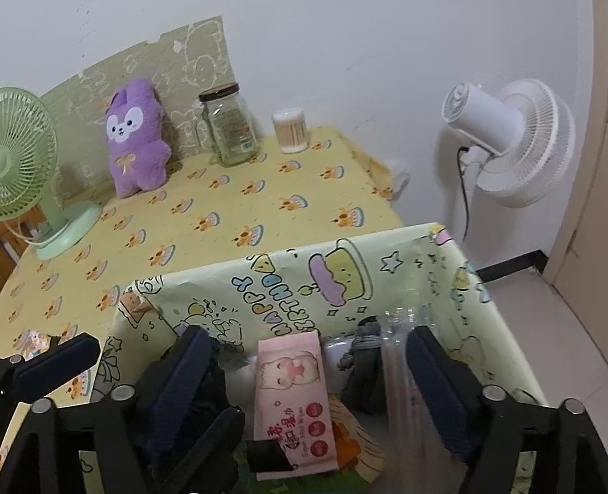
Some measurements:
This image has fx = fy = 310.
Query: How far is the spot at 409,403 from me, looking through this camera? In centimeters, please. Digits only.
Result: 13.2
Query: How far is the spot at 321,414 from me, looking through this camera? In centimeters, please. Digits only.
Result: 13.7
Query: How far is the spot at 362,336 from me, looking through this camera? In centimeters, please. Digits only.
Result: 18.0
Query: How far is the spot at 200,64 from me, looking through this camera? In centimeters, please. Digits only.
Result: 50.6
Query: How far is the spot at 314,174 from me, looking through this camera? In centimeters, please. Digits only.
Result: 44.7
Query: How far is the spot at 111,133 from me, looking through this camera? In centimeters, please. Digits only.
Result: 47.8
